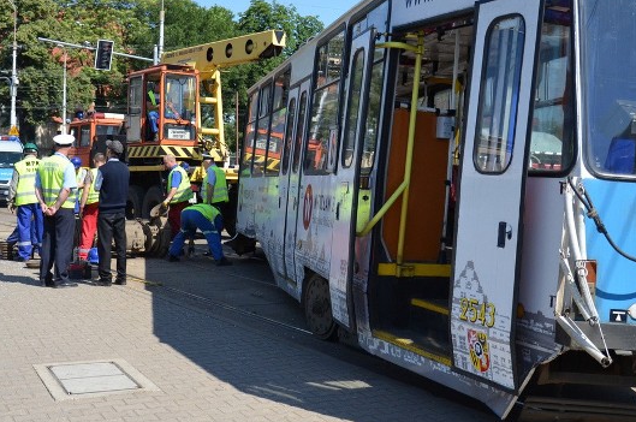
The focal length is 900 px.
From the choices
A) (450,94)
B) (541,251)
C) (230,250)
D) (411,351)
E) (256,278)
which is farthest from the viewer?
(230,250)

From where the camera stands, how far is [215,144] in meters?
21.2

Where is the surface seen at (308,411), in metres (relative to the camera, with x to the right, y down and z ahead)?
(-0.07, 1.44, 6.56)

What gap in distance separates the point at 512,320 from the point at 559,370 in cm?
48

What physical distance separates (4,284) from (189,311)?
130 inches

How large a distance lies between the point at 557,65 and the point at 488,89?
2.00 ft

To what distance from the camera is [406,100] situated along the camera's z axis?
802cm

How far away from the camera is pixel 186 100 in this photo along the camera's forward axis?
67.7 ft

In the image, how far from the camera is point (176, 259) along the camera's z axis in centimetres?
1533

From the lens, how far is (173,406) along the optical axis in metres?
6.58

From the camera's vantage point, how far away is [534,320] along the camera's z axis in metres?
5.32

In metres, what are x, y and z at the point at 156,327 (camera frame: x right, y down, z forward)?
(-1.68, 1.22, 9.52)

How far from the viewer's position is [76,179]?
11734 millimetres

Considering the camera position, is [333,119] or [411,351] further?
[333,119]

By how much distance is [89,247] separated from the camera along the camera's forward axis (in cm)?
1295

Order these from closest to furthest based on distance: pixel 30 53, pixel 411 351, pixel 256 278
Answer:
pixel 411 351
pixel 256 278
pixel 30 53

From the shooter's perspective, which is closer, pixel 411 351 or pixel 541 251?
pixel 541 251

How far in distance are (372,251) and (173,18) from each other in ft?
180

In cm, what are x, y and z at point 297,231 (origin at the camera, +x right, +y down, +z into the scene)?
(-22, 22, 988)

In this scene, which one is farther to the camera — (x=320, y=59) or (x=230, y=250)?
(x=230, y=250)

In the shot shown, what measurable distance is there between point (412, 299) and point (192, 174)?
11.5m

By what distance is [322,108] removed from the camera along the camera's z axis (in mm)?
9295

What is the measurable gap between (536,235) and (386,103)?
229cm
